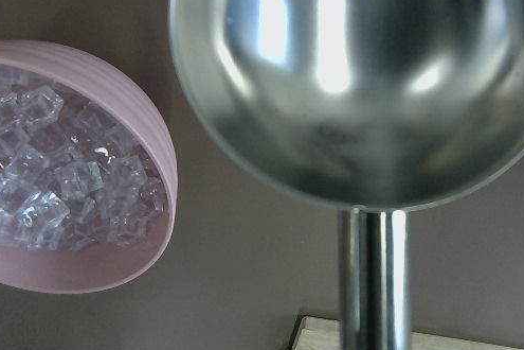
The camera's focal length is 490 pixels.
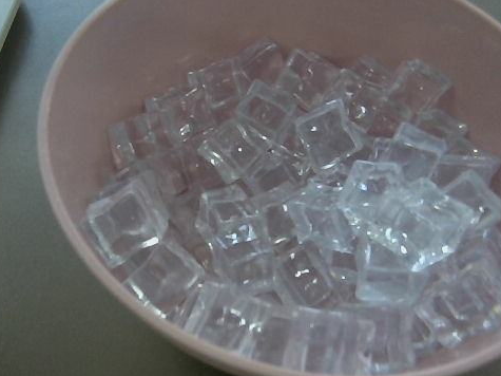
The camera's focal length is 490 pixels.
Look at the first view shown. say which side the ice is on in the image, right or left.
left
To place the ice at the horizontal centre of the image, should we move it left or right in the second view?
left
